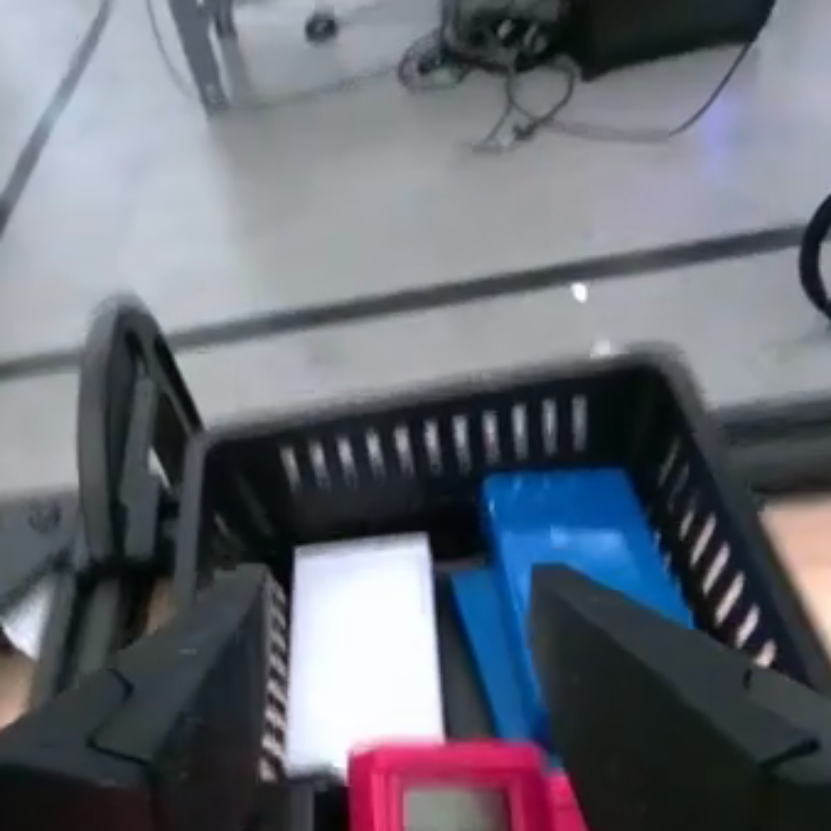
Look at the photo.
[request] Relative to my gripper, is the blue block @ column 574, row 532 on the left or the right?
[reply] right
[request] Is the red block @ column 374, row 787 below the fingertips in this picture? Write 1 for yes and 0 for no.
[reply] 1
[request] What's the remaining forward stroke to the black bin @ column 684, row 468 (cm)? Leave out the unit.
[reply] 5.5
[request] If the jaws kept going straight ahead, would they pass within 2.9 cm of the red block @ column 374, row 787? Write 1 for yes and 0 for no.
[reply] 0
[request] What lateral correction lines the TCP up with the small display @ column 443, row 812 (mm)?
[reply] 11 right
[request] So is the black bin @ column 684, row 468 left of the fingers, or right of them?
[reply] right
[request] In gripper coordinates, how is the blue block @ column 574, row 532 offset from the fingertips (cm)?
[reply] 4.5 right, 2.0 down, 6.0 forward
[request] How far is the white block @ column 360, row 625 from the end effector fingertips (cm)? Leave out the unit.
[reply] 6.9
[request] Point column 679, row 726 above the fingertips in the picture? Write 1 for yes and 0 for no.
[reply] 0
